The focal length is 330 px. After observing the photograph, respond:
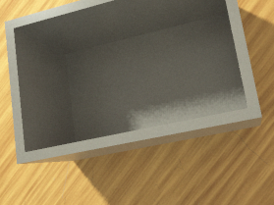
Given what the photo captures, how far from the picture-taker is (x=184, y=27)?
21.7 centimetres

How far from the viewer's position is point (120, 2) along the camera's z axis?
7.11 inches

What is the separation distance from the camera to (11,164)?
251mm

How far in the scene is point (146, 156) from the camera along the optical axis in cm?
21.7

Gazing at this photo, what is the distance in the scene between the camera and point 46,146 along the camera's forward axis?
201mm

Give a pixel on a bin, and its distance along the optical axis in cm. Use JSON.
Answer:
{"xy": [132, 68], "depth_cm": 22.5}

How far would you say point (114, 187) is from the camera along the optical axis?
22.1 cm

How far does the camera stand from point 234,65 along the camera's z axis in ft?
0.663
